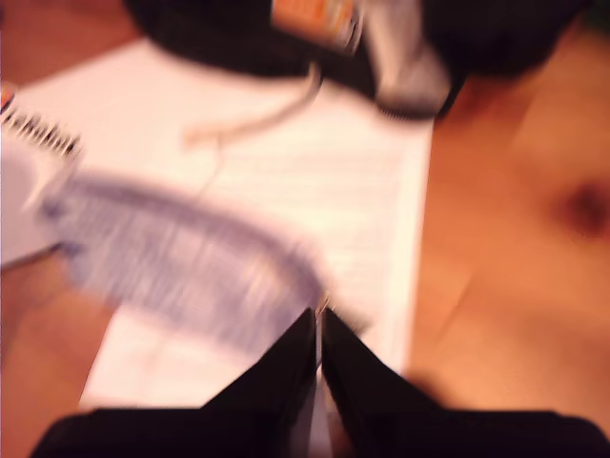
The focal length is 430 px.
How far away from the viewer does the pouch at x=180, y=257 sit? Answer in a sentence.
It's about 0.318m away.
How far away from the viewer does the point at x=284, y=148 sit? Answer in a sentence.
It's about 0.340m away.
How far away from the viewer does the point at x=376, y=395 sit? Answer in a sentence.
It's about 0.082m away.
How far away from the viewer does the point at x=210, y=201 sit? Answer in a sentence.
It's about 0.335m away.
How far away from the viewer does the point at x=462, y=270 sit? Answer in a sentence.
It's about 0.268m away.
